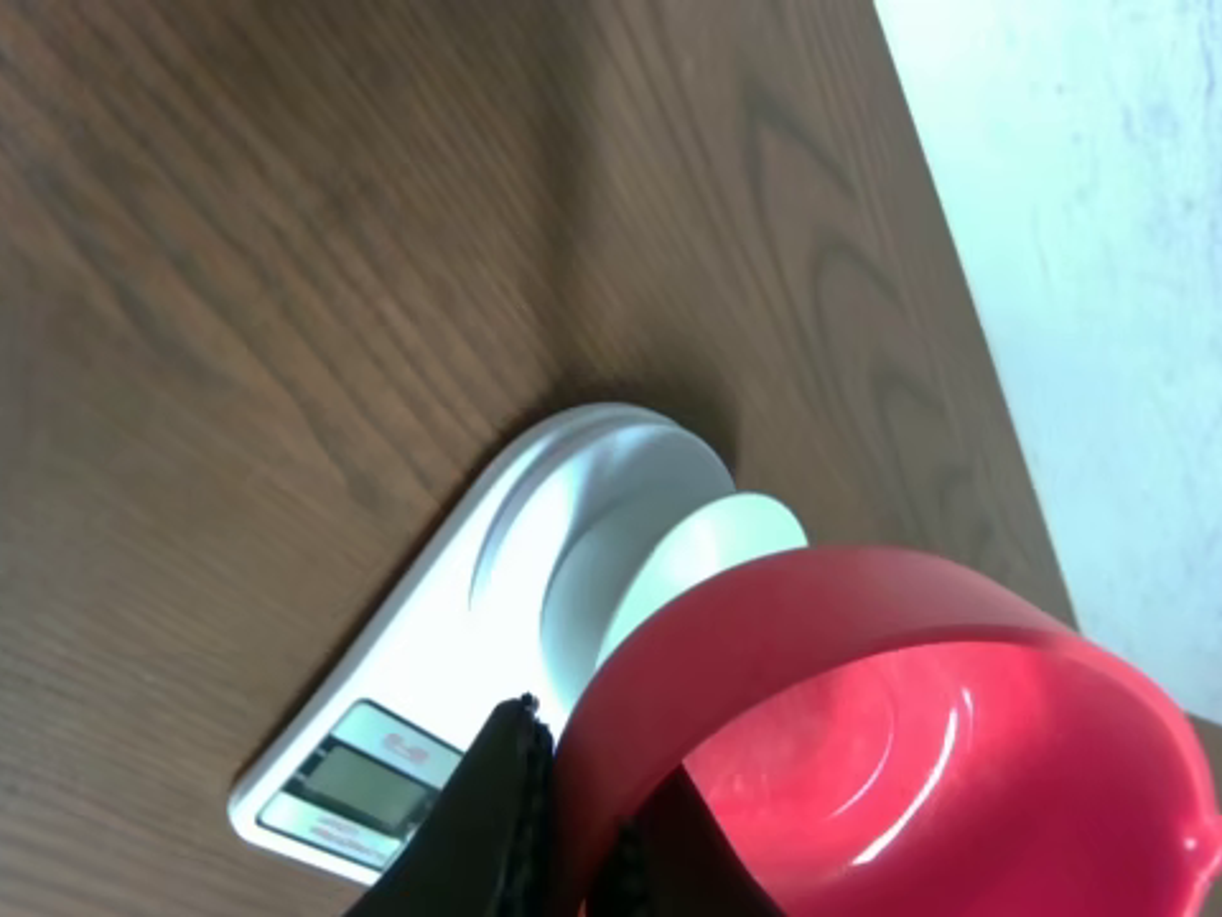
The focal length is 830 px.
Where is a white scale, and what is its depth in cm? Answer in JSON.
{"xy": [604, 518], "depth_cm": 30.9}
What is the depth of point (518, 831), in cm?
6.7
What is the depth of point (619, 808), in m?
0.070
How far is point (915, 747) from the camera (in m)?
0.106
